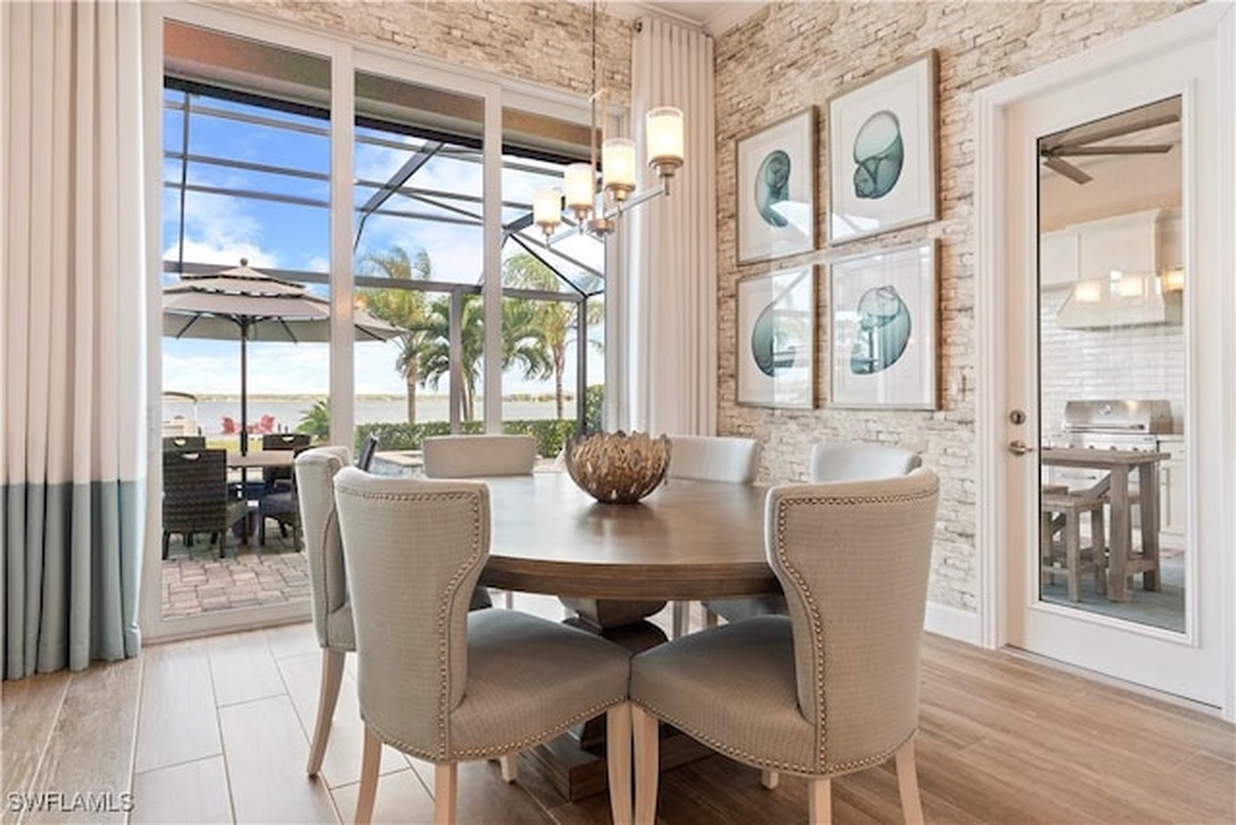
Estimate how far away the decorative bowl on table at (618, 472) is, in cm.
209.6
